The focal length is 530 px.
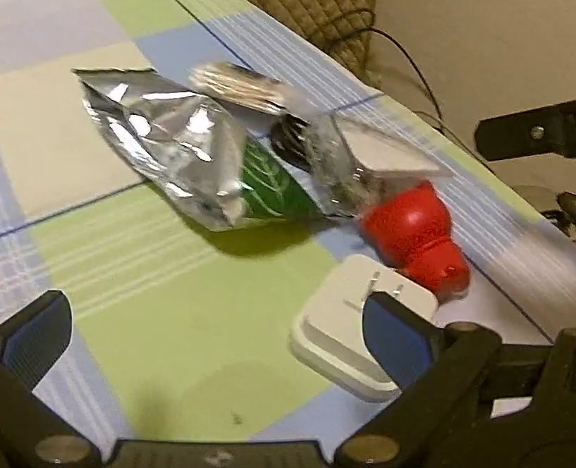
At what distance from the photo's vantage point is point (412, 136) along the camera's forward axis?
1.337 feet

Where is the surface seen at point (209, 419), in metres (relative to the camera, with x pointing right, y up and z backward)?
(-0.034, -0.087, -0.231)

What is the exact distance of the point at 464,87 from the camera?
902 mm

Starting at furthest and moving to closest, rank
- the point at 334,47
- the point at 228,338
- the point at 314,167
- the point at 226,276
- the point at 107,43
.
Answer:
the point at 334,47 → the point at 107,43 → the point at 314,167 → the point at 226,276 → the point at 228,338

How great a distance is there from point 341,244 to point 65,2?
389 mm

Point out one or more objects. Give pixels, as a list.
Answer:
- white plug adapter [348, 334]

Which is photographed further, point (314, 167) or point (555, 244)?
point (555, 244)

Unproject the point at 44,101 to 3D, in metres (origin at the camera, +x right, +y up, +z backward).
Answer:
(-0.186, 0.100, -0.361)

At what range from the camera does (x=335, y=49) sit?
959 mm

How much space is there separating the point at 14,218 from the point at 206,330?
13.7 centimetres

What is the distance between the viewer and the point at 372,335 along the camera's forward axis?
133 millimetres

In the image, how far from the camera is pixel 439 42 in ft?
2.944

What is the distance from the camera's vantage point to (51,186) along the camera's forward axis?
308 millimetres

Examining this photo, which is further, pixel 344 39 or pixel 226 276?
pixel 344 39

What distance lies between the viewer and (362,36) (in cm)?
98.0

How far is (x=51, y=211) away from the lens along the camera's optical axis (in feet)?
0.971

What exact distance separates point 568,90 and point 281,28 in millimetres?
529

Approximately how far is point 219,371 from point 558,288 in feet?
0.743
